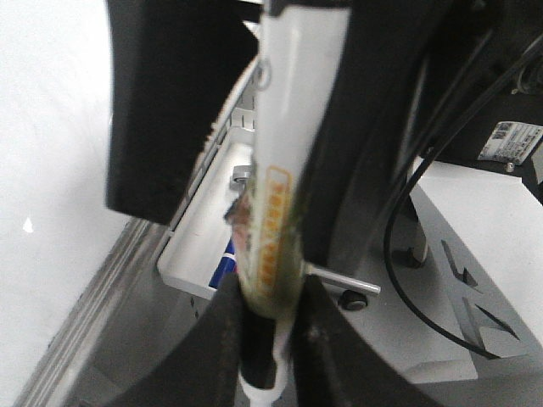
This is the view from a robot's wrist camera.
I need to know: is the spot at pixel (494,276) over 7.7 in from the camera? Yes
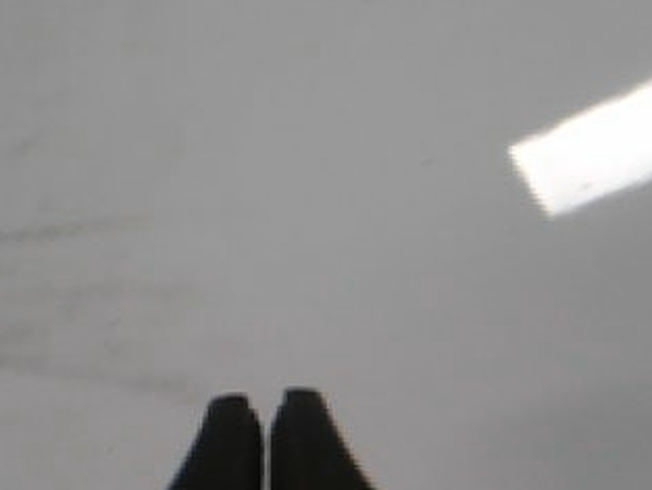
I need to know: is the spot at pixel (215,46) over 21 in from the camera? No
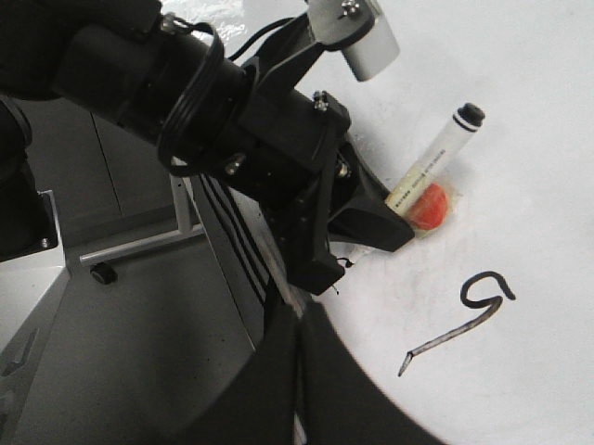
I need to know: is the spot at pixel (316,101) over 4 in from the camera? Yes
